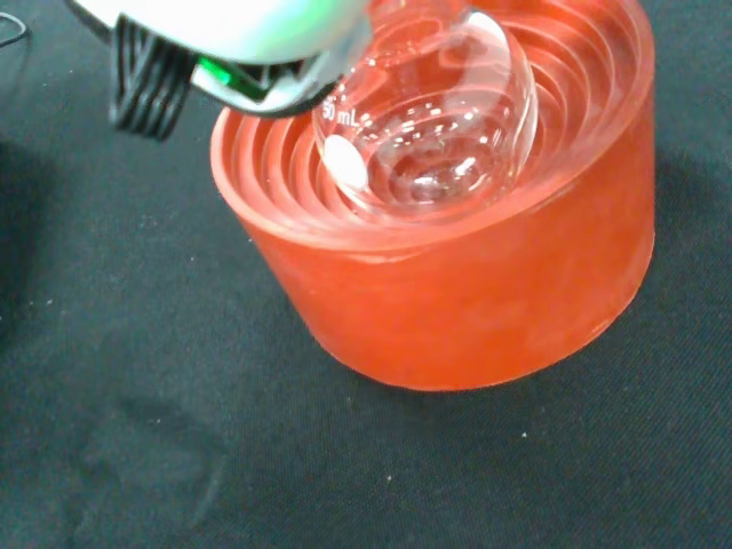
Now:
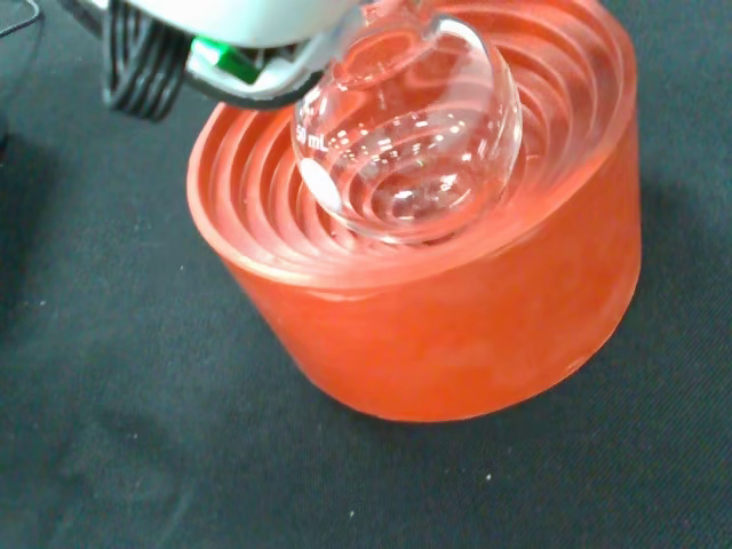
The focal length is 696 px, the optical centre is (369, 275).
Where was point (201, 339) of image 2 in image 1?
[220, 325]
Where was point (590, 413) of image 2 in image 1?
[620, 368]
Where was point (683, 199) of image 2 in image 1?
[690, 169]
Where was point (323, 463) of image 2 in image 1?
[355, 433]
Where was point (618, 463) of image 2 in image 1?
[652, 413]
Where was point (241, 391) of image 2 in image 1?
[265, 371]
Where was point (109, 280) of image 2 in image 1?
[118, 276]
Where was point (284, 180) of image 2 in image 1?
[303, 160]
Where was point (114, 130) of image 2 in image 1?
[113, 135]
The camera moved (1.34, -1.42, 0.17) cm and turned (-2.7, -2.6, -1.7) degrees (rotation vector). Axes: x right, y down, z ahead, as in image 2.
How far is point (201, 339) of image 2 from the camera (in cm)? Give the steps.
Match in image 1: (220, 325)
Lens distortion: small
Corrected for the turn = (220, 325) rotated by (2.7, 2.6, 1.7) degrees = (252, 288)
Parallax in x = 252 − 201 = 51 px
Pixels from centre = 252 − 369 = -117 px
Depth = (focal length × move right − pixels from centre × move ahead) ÷ parallax = (696 × 1.34 − (-117) × 0.17) ÷ 51 = (932.64 − (-19.89)) ÷ 51 = 952.53 ÷ 51 = 18.7 cm
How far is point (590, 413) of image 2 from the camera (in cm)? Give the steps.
Match in image 1: (620, 368)
Lens distortion: small
Corrected for the turn = (620, 368) rotated by (2.7, 2.6, 1.7) degrees = (652, 344)
Parallax in y = 344 − 413 = -69 px
Pixels from centre = 344 − 275 = 69 px
Depth = (focal length × move down − pixels from centre × move ahead) ÷ parallax = (696 × (-1.42) − 69 × 0.17) ÷ (-69) = (-988.32 − 11.73) ÷ (-69) = -1000.05 ÷ (-69) = 14.5 cm
